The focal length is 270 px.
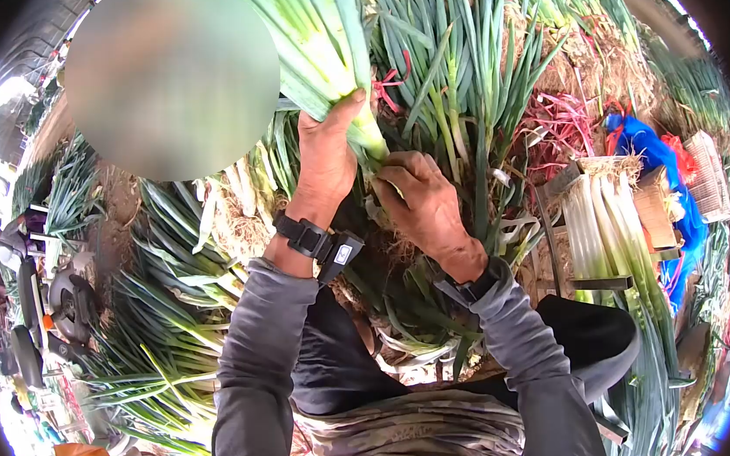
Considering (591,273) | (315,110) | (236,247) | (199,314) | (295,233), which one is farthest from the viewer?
(199,314)

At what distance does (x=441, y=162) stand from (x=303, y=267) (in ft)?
1.95

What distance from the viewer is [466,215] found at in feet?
2.35

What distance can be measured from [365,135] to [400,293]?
1.663 feet

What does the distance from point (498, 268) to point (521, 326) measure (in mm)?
84

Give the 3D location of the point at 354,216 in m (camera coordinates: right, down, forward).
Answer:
(-0.031, -0.032, 0.783)

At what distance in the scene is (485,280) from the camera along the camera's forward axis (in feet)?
0.99

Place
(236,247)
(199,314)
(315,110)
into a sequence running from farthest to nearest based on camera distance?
(199,314)
(236,247)
(315,110)

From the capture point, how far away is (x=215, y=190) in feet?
2.04

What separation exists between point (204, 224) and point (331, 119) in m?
0.63

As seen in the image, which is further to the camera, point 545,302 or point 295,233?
point 545,302

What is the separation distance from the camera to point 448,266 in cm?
32.0

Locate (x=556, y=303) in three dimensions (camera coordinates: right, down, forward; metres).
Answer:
(0.571, 0.213, 0.622)

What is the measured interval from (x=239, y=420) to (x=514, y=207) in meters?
0.86

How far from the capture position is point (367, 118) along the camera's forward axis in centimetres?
30.8

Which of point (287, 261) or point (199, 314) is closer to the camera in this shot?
point (287, 261)

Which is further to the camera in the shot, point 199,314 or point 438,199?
point 199,314

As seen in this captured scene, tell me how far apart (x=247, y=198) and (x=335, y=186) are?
397 millimetres

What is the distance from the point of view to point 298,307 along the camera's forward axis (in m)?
0.31

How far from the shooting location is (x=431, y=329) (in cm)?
71.2

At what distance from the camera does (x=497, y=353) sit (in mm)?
310

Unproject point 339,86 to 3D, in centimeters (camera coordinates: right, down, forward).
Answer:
(-2.7, -15.7, 26.8)

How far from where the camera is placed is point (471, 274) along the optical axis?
0.31 meters
